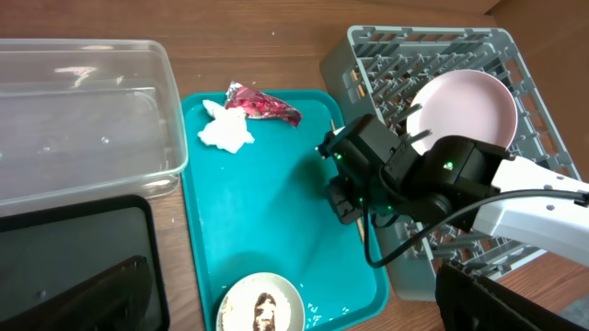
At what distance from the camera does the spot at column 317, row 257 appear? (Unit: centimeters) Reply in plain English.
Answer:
The spot at column 317, row 257 has a depth from the camera of 49.5 centimeters.
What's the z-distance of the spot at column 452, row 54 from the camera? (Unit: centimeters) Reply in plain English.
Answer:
In camera coordinates, the spot at column 452, row 54 has a depth of 71.2 centimeters.
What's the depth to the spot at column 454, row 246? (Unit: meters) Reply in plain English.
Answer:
The spot at column 454, row 246 lies at roughly 0.568 meters from the camera.
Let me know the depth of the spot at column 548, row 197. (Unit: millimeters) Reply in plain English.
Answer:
The spot at column 548, row 197 is at a depth of 243 millimeters.
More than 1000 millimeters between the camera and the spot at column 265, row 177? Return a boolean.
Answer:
False
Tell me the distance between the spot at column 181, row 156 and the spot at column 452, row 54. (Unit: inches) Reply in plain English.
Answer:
Between the spot at column 181, row 156 and the spot at column 452, row 54, the distance is 26.5 inches.
